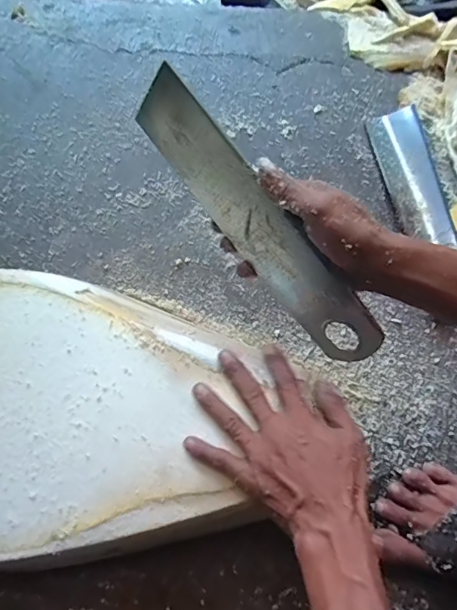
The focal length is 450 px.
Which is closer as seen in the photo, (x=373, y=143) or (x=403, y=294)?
(x=403, y=294)

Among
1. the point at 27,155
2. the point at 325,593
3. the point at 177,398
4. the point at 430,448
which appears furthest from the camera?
the point at 27,155

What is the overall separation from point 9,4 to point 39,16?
55 mm

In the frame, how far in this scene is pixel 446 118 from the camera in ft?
2.173

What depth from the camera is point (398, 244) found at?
1.201ft

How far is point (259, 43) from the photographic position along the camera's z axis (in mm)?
705

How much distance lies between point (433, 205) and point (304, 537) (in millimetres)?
472

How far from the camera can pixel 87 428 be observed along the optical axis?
44.5cm

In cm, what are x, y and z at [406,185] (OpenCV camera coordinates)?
(24.8, -16.7, 63.3)

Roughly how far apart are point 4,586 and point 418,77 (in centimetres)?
86.3

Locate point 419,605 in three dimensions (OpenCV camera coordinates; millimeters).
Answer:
(212, 333, 502)

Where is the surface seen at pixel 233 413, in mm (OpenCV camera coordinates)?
(5, 101, 424)

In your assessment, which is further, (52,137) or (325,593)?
(52,137)

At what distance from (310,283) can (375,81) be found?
454 mm

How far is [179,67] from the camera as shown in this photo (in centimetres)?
68.5

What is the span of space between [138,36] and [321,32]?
287 mm

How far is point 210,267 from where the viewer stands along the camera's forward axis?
60.7 cm

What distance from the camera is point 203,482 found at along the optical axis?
1.385 ft

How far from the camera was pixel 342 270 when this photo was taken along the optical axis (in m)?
0.386

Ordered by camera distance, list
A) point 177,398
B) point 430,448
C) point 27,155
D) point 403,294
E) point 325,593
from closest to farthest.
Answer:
point 325,593, point 403,294, point 177,398, point 430,448, point 27,155

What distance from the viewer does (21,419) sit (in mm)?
448

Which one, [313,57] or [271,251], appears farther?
[313,57]

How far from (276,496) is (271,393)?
0.303 ft
